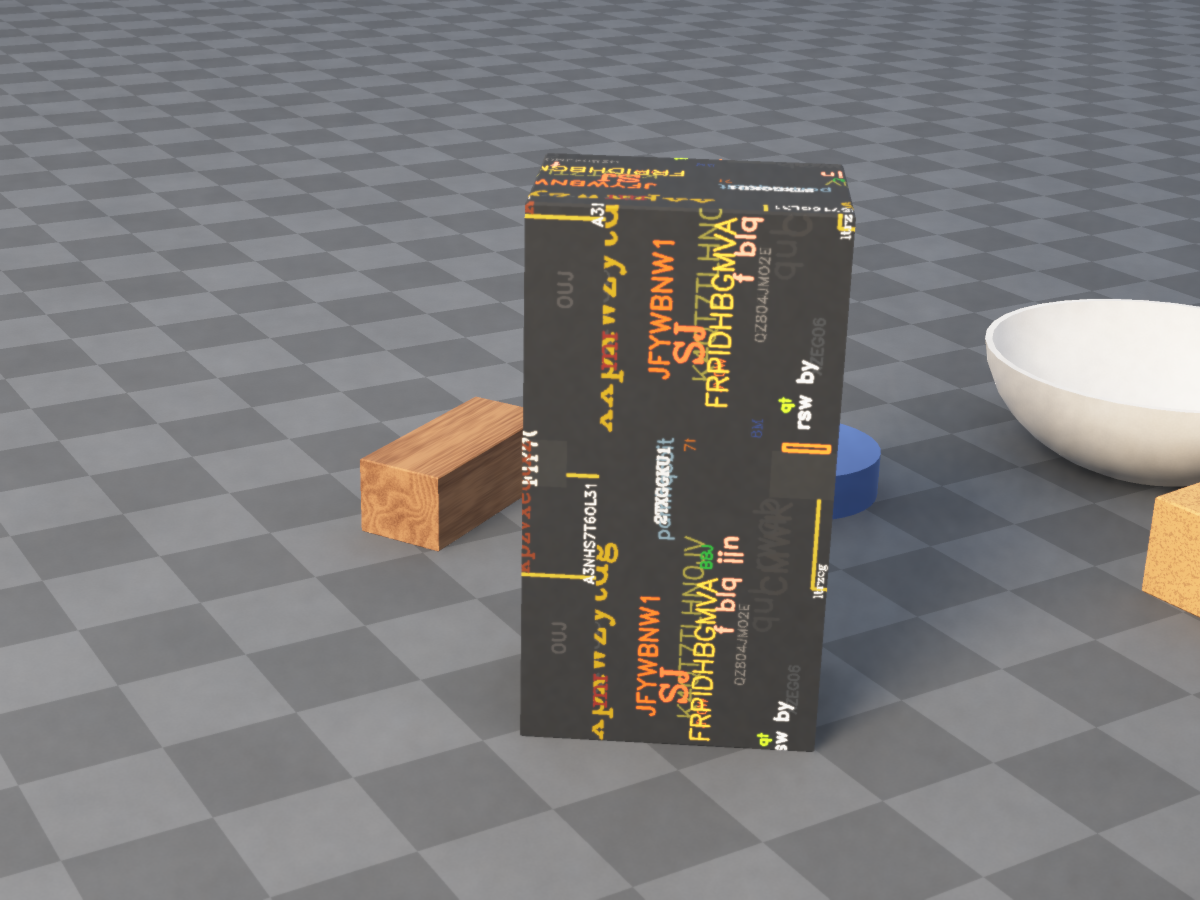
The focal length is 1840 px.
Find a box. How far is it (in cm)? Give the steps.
Pixel: (680, 446)
Edges: (669, 743), (692, 159)
Apparent size = √((692 - 669)² + (743 - 159)²) = 584 px
Physical size ≈ 18.1 cm
Depth = focal length × physical size / apparent size = 1840 × 18.1 / 584 = 57.0 cm
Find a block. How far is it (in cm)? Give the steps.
Pixel: (445, 475)
Edges: (420, 427), (474, 527)
Apparent size = √((474 - 420)² + (527 - 427)²) = 114 px
Physical size ≈ 4.7 cm
Depth = focal length × physical size / apparent size = 1840 × 4.7 / 114 = 75.9 cm
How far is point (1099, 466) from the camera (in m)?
0.77
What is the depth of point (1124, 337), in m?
0.86
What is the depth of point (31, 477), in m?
0.76
